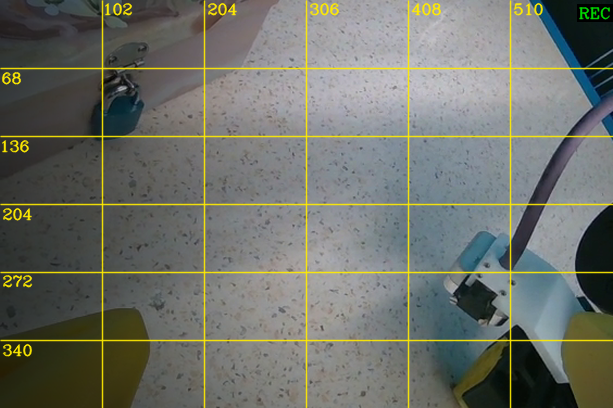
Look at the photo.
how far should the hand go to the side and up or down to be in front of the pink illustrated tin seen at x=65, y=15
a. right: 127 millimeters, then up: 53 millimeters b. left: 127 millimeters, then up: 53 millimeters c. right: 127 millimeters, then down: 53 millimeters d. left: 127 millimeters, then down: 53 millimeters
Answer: b
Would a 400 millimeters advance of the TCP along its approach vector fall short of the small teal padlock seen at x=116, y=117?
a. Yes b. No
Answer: b
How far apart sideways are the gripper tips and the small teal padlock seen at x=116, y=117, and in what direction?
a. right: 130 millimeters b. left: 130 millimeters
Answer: b
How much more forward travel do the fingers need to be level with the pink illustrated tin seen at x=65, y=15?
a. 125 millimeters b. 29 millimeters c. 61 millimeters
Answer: a
